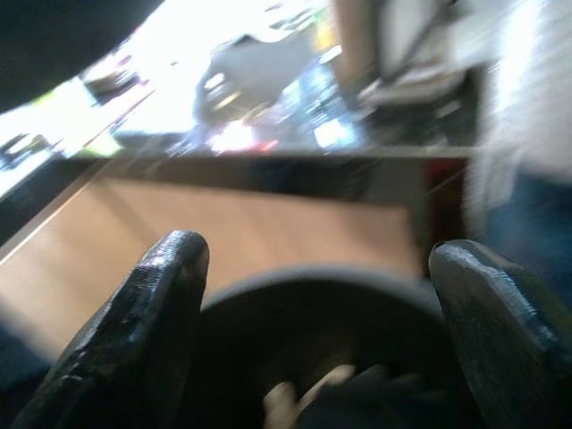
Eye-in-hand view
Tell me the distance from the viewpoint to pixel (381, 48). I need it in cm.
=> roughly 34.0 cm
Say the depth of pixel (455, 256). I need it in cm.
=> roughly 8.7 cm
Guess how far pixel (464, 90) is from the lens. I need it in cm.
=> roughly 44.2 cm
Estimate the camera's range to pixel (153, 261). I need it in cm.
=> roughly 7.7 cm
